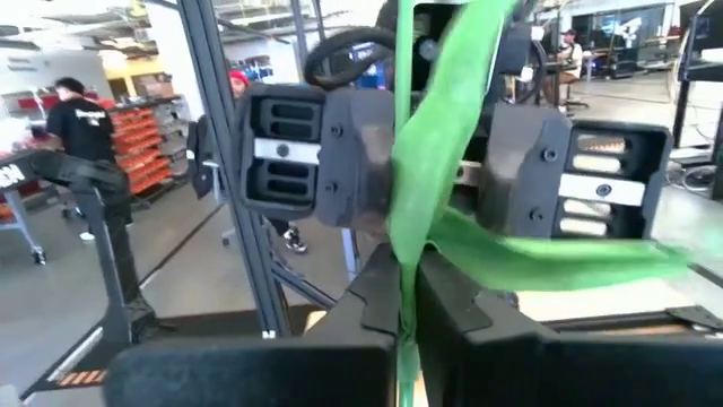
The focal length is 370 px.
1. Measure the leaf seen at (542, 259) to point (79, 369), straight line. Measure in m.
2.61
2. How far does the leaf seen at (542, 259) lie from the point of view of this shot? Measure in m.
0.11
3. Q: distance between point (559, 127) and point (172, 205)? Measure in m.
5.26
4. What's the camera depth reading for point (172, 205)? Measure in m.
4.76
